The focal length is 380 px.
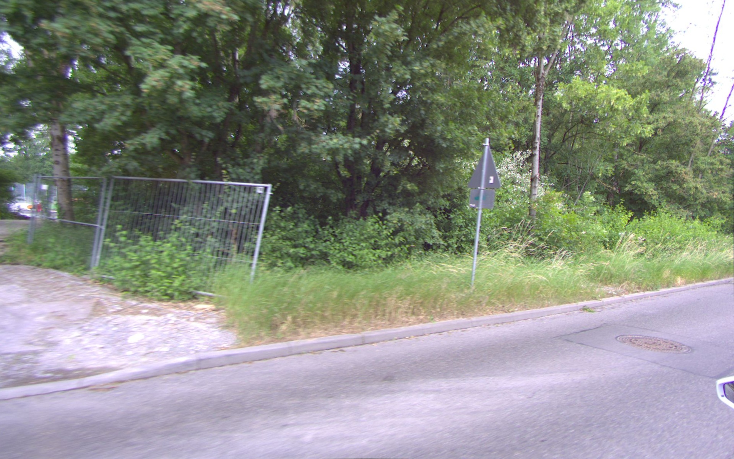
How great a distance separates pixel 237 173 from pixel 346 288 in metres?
3.16

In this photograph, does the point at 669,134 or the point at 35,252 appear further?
the point at 669,134

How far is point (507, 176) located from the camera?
641 inches

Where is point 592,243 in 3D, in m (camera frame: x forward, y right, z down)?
(12.18, 7.22, 0.35)

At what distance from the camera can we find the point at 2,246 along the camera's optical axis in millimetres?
7886

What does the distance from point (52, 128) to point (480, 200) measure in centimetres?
1082

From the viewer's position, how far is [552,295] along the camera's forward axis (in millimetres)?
7705

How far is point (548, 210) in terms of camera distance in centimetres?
1257

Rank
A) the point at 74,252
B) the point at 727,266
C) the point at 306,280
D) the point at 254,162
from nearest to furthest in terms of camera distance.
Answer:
the point at 306,280
the point at 254,162
the point at 74,252
the point at 727,266

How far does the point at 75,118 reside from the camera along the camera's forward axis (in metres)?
5.76

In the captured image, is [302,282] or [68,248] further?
[68,248]

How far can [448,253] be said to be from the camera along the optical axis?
9.78 meters

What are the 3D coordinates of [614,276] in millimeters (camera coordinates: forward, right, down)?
(9992, 6509, 1121)

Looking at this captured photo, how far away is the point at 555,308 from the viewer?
719 centimetres

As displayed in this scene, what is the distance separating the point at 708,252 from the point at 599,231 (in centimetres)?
400

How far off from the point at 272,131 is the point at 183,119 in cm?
147

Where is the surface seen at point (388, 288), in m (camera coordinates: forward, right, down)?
(5.89, 0.30, 0.84)

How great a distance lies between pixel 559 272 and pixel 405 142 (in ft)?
14.5

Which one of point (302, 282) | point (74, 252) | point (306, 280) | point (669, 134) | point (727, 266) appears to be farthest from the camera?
point (669, 134)

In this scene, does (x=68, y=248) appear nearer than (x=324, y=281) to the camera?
No

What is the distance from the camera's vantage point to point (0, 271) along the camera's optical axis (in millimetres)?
6300

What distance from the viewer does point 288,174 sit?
7.60 m

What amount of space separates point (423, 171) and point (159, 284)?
587 cm
